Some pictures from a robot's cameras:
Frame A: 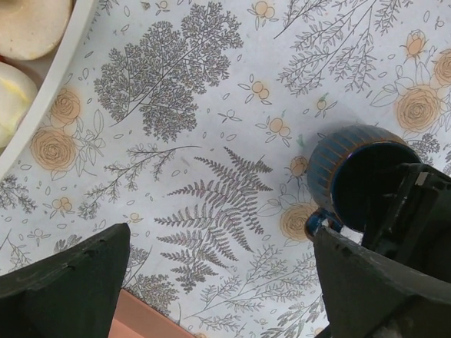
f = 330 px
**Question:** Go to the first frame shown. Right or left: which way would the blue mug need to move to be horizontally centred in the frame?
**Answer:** left

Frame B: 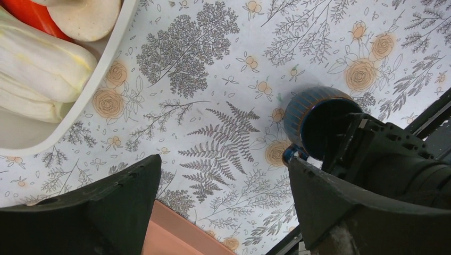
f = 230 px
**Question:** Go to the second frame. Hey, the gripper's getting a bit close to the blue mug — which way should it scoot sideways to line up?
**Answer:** right

